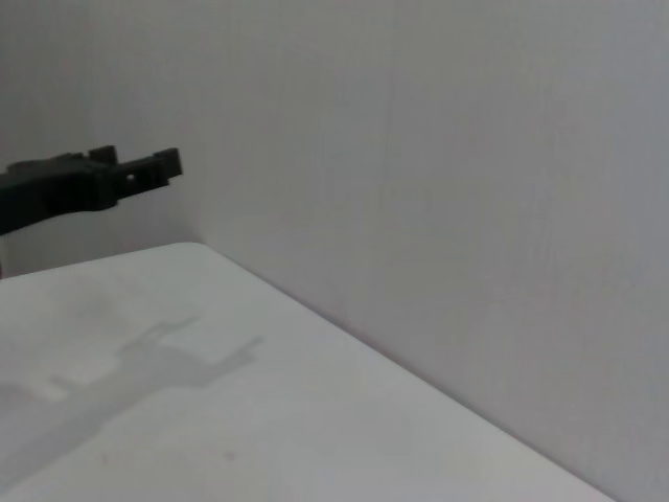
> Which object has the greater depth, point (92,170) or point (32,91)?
Point (32,91).
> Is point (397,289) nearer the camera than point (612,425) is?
Nope.
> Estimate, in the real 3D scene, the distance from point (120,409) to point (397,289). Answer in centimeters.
22.4 cm.
